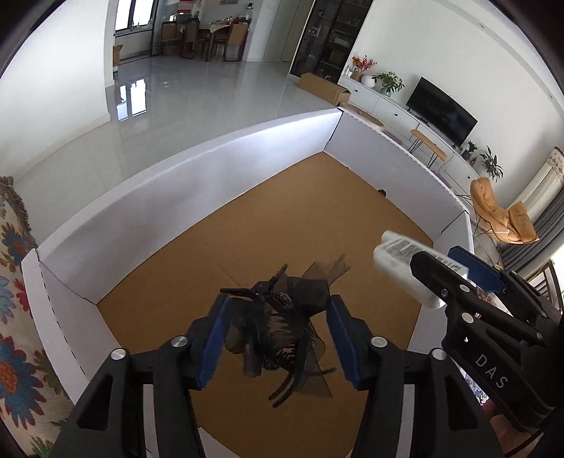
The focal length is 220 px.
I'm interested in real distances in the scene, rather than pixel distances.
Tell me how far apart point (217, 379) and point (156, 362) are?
0.116 metres

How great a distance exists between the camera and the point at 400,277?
0.392ft

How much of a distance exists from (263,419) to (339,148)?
40.9cm

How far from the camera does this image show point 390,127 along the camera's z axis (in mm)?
2123

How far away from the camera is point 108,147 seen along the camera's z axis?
993mm

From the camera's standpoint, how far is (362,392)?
6.71 inches

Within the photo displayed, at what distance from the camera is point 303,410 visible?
0.499 ft

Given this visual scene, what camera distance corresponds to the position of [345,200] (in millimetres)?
318

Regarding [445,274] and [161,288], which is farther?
[161,288]

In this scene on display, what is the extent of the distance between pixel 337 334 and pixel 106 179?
4.211 feet

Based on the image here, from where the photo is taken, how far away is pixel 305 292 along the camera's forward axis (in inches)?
4.46

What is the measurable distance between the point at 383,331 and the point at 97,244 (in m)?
0.292

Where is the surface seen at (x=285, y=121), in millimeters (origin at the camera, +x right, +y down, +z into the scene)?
(11, -142, 220)

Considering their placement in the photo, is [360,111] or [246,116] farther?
[360,111]

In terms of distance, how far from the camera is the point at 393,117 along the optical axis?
2020 millimetres

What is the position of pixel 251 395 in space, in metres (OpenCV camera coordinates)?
(-0.021, 0.128, 0.151)

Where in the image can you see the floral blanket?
(14, 352)

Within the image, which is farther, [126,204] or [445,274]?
[126,204]
